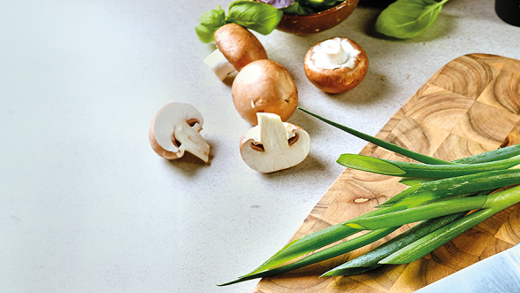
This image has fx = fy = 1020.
Camera distance of the basil leaf at pixel (409, 16), in metres? Digits only.
Answer: 0.806
Distance of the mushroom cap at pixel (264, 90) from camera < 0.4 metres?
Answer: No.
How much greater is the camera distance to the spot at (68, 46) than to the spot at (263, 196), in metres? Digits only.
Answer: 0.138
Camera-to-spot at (83, 155) range, in metres? Digits only.
Answer: 0.782
the depth at the spot at (108, 96), in metres? Digits only.
Answer: 0.818
How far is the basil leaf at pixel (409, 16) away from the spot at (263, 196), in metres? Digits only.
Answer: 0.200
